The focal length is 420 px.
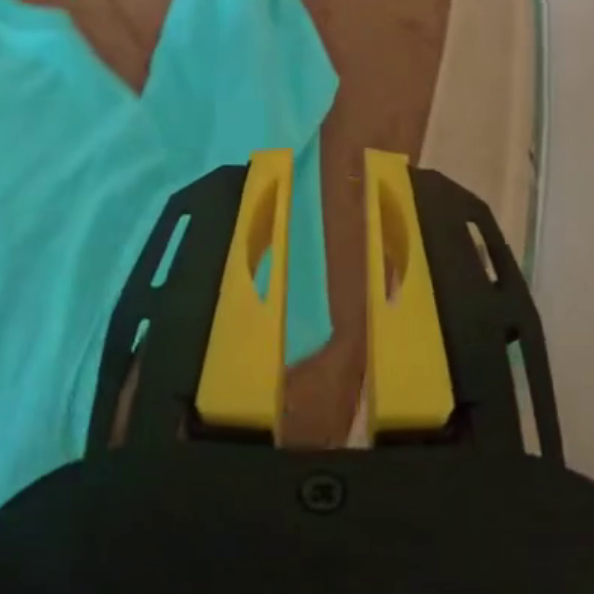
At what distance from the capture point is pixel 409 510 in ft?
0.174

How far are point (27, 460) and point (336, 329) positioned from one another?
251mm

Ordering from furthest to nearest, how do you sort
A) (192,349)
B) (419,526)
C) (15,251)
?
1. (15,251)
2. (192,349)
3. (419,526)

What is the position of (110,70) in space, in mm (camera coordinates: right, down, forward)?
(-157, -174, 292)

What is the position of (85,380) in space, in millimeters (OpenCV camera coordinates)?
(-146, 66, 285)

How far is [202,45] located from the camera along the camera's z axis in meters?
0.298

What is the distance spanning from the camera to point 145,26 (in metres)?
0.301

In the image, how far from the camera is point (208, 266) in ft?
0.279

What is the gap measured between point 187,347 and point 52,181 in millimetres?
264

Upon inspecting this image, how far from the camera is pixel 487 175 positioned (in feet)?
1.321

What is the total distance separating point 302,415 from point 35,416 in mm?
192

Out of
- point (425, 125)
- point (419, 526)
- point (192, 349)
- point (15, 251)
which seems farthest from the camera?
point (425, 125)

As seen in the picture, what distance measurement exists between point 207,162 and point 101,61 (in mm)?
128

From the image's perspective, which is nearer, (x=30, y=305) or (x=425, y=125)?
(x=30, y=305)

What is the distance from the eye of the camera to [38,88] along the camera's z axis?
262 millimetres

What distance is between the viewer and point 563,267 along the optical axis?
1.285 feet

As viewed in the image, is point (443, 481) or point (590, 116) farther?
point (590, 116)

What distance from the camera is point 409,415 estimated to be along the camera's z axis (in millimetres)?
67

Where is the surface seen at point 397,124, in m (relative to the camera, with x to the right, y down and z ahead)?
(0.097, -0.160, 0.372)

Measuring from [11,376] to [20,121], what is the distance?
184 mm

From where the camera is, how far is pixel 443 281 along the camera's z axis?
81 millimetres

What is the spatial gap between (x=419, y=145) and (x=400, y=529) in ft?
1.262
